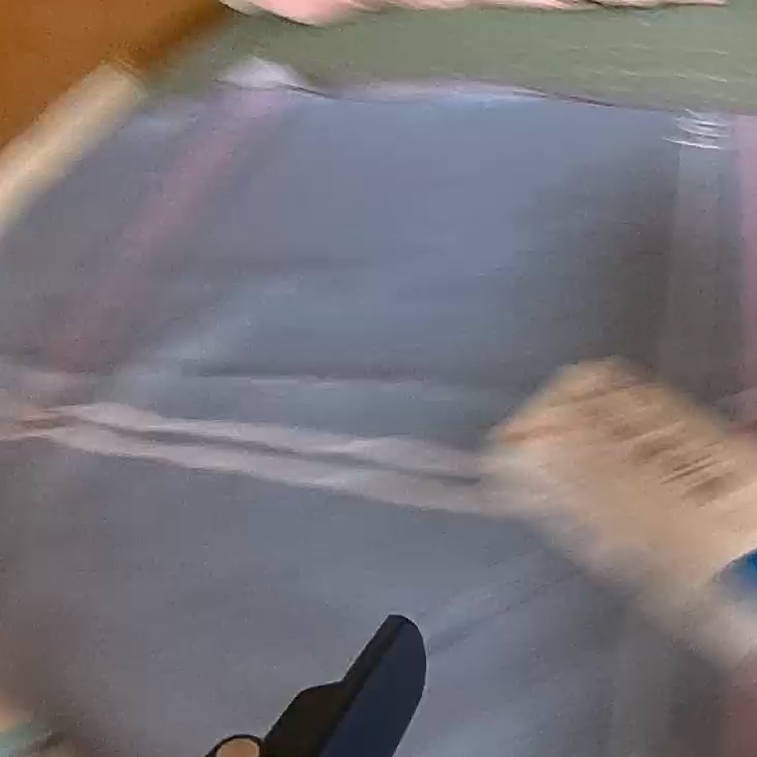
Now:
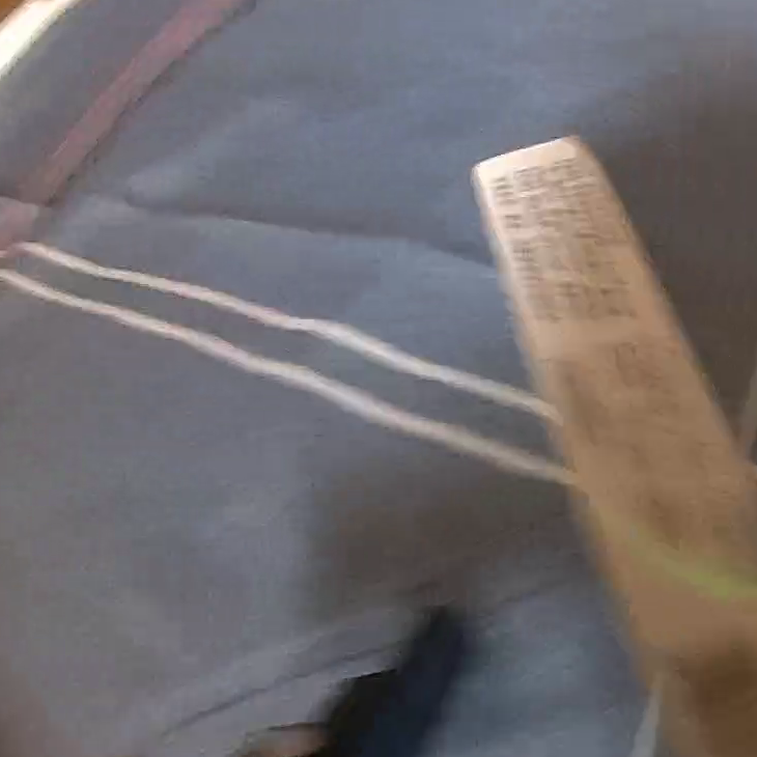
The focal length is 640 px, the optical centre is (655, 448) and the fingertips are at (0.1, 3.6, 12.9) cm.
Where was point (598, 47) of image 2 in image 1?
[514, 214]
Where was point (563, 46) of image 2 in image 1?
[486, 215]
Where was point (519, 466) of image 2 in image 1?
[531, 520]
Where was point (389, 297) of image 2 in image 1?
[411, 422]
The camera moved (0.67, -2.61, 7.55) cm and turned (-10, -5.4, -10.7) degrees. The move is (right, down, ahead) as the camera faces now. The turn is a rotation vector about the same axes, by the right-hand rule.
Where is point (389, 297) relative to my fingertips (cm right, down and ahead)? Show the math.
Same point in image 1: (411, 422)
Lens distortion: large, but it mostly cancels out here
With the camera's turn undone = (411, 422) rotated by (10, 5.4, 10.7) degrees = (491, 272)
Disparity in x = 491 - 389 = 102 px
Pixels from centre = 491 - 655 = -164 px
Depth = (focal length × move right - pixels from centre × move ahead) / disparity = (640 × 0.67 - (-164) × 7.55) / 102 = (428.8 - (-1238.2)) / 102 = 1667 / 102 = 16.3 cm
Right of the camera ≈ -7.4 cm
Down from the camera ≈ -4.2 cm
Offset = (right, down, depth) - fingertips = (-7.4, -4.2, 16.3) - (0.1, 3.6, 12.9) = (-7.5, -7.8, 3.4) cm
Between the fingers? no
